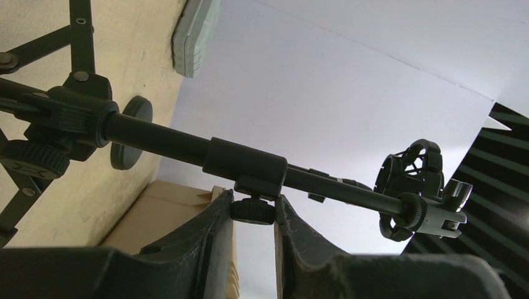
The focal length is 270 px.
### Is the tripod stand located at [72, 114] left or right of the gripper, and by how much?
7.3 cm left

### How far does the camera sit from the tripod stand?
~11.0 cm

